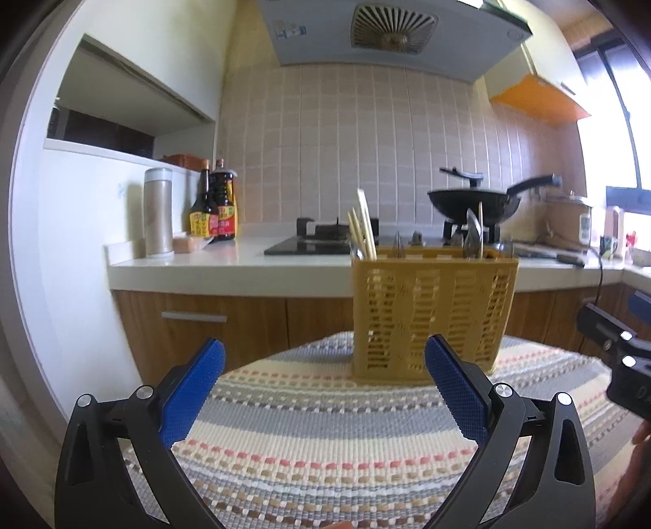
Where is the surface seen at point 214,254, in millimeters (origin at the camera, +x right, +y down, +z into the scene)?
(-238, -33, 498)

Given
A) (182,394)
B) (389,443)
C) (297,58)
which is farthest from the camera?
(297,58)

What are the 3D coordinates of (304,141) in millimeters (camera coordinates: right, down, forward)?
(-84, -499, 882)

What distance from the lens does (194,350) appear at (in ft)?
1.38

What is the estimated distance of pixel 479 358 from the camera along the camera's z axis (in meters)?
0.24

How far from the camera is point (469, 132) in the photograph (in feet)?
2.78

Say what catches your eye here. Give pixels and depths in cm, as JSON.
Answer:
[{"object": "striped woven mat", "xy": [326, 440], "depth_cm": 18.6}]

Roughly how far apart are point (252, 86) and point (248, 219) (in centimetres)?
59.2

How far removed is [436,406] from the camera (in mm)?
211

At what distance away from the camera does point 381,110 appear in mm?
847

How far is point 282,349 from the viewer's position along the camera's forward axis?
41.8 centimetres

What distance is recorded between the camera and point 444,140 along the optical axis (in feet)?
2.83

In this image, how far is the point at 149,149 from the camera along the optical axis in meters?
0.83

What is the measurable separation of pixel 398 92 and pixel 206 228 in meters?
0.92

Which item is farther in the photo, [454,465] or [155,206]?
[155,206]

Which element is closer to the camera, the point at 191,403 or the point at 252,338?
the point at 191,403

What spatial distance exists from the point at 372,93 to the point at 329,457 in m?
1.12

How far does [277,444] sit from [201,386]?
0.14m
